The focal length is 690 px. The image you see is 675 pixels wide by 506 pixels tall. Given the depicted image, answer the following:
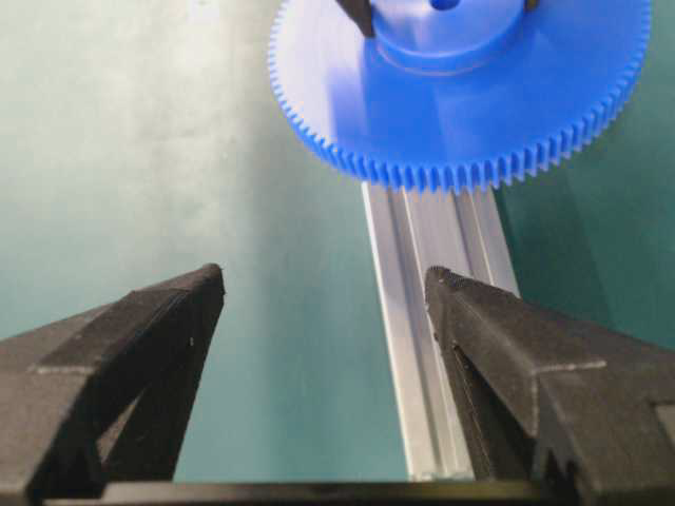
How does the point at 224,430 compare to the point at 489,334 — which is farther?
the point at 224,430

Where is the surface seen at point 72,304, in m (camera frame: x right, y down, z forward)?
(-0.130, 0.020, 0.342)

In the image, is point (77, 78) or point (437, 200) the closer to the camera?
point (437, 200)

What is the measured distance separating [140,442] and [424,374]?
18.0 cm

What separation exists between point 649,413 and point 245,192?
30.0 cm

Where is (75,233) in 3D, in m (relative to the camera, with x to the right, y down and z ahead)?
(-0.136, -0.016, 0.361)

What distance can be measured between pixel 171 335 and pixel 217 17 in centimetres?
34.8

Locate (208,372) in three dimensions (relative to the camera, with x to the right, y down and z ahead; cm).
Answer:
(-5.8, 5.1, 31.9)

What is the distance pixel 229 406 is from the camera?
310 mm

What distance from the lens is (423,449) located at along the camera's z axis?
10.52 inches

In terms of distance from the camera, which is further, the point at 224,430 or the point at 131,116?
the point at 131,116

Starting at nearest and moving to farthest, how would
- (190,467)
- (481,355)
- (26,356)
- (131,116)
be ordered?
1. (26,356)
2. (481,355)
3. (190,467)
4. (131,116)

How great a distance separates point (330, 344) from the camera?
31.9 centimetres

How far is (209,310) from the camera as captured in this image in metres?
0.143

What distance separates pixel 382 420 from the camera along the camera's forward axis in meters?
0.300

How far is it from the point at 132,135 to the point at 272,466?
20.4cm

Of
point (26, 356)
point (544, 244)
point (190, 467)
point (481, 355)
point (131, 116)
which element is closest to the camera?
point (26, 356)

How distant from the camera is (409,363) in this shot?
0.285 metres

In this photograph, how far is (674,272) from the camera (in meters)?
0.317

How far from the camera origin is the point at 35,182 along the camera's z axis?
1.244 feet

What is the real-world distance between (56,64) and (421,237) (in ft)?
0.852

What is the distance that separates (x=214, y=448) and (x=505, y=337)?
226 mm

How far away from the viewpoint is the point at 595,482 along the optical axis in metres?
0.078
